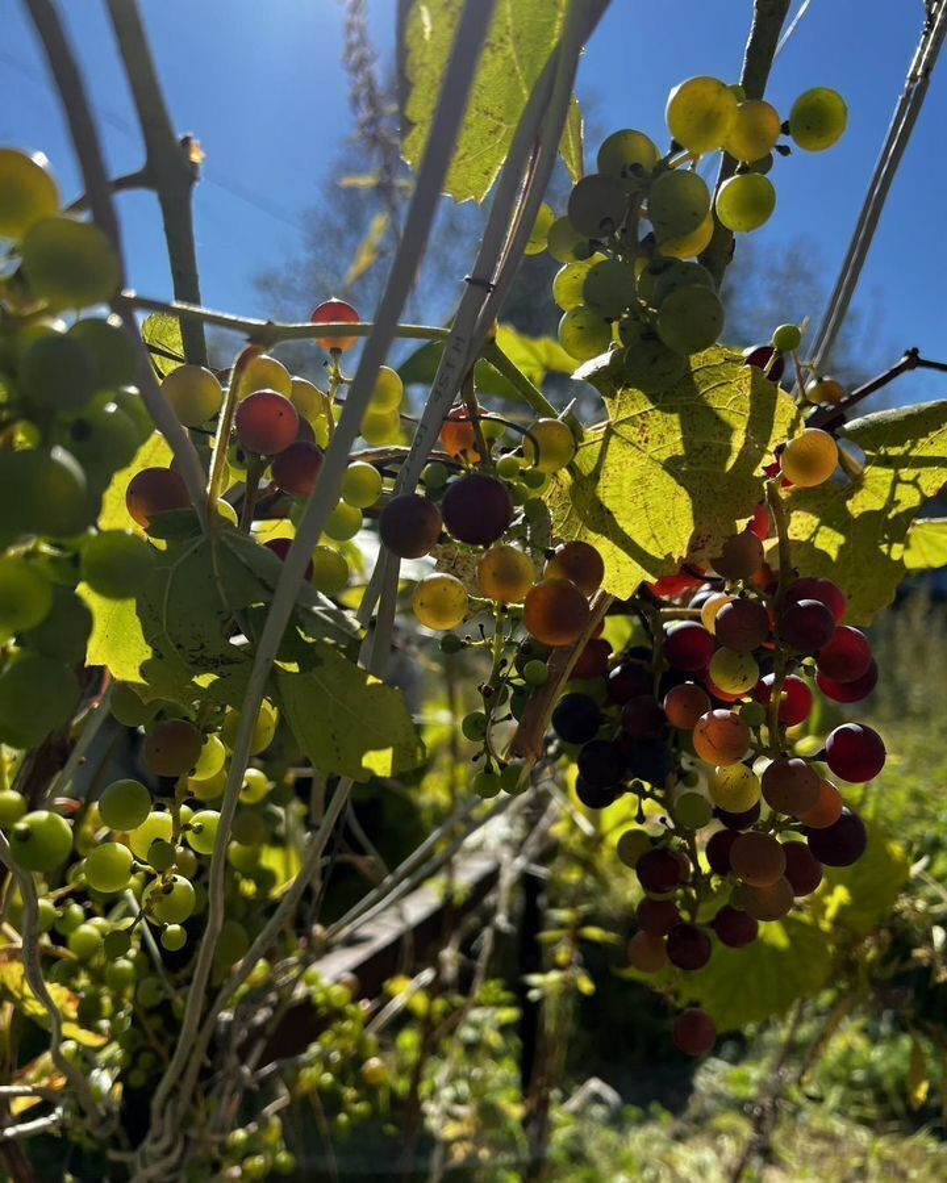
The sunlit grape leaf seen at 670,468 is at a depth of three hundred fifteen millimetres.
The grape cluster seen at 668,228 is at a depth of two hundred eighty-two millimetres.
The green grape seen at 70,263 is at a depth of two hundred two millimetres.
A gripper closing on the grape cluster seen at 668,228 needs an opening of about fifty-nine millimetres.
